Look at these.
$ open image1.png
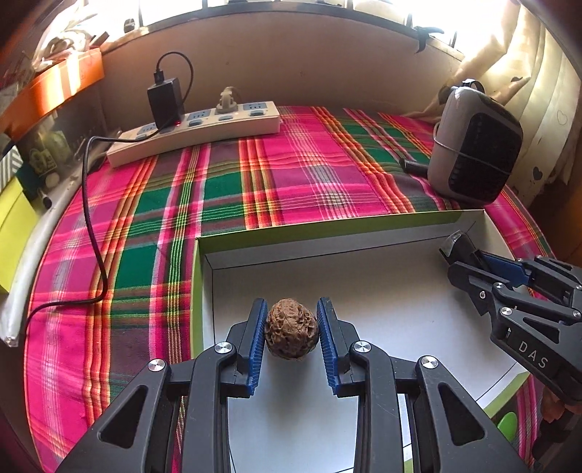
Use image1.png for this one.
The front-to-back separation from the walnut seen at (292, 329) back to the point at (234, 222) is 7.8 cm.
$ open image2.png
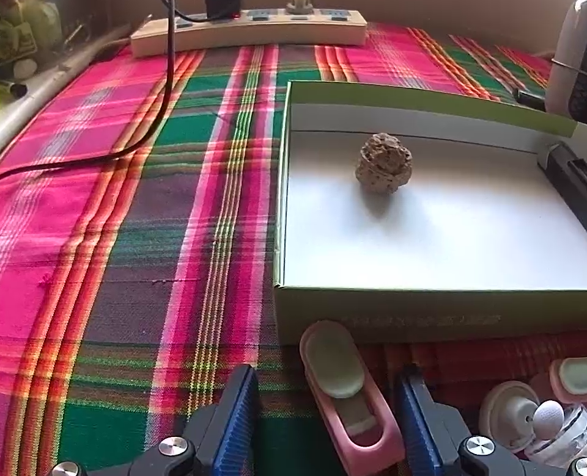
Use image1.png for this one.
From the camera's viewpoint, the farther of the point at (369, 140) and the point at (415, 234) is the point at (369, 140).
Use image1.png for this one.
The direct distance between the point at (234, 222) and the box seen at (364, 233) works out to 9.8 cm.
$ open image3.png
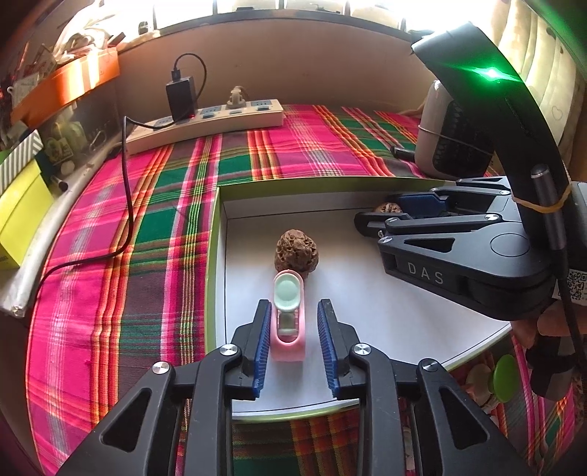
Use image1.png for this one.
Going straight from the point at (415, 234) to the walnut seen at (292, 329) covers 12.4 cm.
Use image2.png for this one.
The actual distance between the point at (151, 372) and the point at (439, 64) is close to 37.7 cm.
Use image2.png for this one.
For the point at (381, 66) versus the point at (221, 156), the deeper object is the point at (381, 66).
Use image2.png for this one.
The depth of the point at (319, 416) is 11.5 cm.
